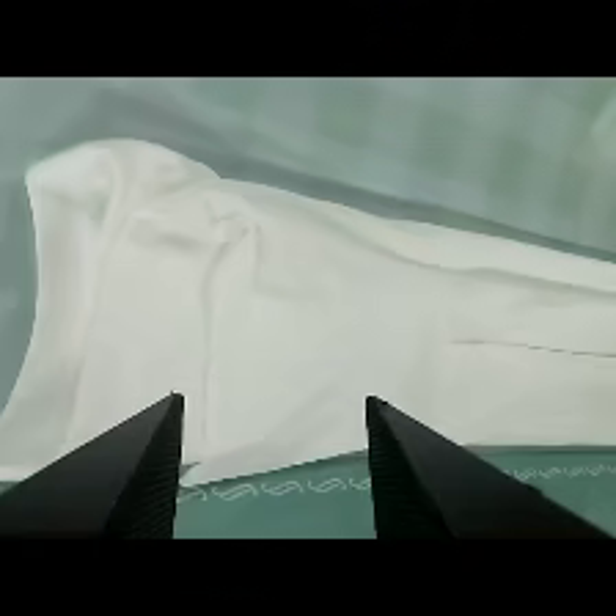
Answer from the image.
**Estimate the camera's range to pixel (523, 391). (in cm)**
52.0 cm from the camera.

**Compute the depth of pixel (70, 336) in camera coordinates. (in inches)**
Close to 12.8 in.

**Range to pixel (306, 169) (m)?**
Maybe 0.382 m.

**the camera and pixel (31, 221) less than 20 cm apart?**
no

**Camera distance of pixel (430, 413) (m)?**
Depth: 0.468 m.

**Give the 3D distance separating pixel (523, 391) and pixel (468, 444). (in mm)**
Roughly 67 mm in a straight line.

